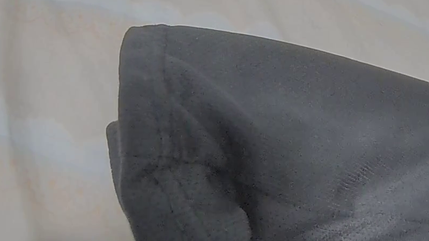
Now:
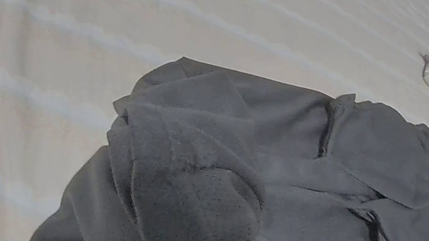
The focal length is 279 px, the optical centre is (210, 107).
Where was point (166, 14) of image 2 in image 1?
out of view
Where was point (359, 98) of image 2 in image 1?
out of view
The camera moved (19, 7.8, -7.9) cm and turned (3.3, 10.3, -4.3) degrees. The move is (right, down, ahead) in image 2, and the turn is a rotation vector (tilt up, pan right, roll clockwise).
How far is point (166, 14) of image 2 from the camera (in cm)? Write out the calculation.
Same point in image 1: out of view, so can't triangulate
Estimated depth ≈ 28.1 cm
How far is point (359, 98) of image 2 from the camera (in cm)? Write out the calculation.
Same point in image 1: out of view, so can't triangulate
Estimated depth ≈ 34.0 cm
